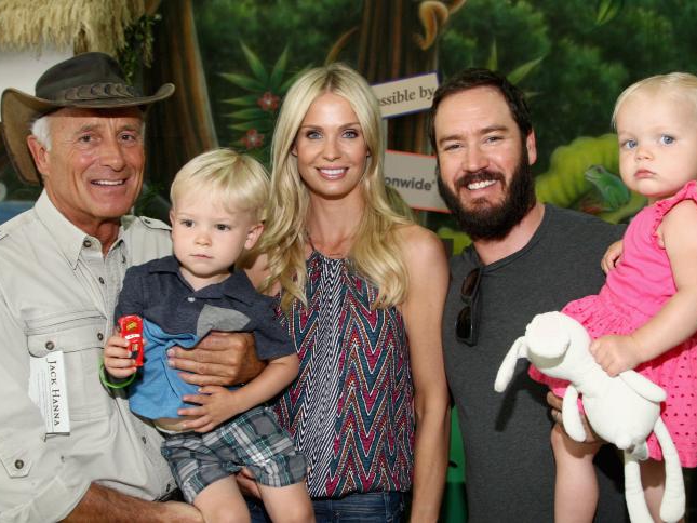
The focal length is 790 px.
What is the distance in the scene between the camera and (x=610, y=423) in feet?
5.95

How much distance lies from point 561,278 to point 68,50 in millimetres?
2870

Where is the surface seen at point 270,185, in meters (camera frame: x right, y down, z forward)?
(-0.28, -0.27, 2.83)

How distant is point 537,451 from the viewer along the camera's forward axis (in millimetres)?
2400

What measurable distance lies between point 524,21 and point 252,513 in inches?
120

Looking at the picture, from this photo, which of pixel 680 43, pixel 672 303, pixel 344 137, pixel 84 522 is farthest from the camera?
pixel 680 43

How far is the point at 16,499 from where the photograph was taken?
2.23m

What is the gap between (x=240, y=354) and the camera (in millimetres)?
2427

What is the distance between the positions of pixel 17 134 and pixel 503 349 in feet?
5.61

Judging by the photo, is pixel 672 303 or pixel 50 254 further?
pixel 50 254

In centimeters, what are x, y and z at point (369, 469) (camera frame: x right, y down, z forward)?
(7, 67, 252)

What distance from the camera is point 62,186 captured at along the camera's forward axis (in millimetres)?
2502

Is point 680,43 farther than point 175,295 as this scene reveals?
Yes

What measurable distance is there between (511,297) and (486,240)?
0.22 meters

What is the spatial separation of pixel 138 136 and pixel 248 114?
7.08 ft

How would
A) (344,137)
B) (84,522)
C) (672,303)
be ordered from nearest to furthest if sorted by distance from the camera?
1. (672,303)
2. (84,522)
3. (344,137)

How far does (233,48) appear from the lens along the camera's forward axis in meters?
4.73

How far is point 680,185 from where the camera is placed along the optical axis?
6.37 ft

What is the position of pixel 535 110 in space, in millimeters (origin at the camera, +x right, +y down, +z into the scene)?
(1038, -837, 4360)

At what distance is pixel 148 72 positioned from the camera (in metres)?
4.76

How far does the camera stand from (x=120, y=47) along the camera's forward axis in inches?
175

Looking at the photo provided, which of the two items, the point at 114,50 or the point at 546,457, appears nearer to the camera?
the point at 546,457

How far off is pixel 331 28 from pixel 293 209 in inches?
82.6
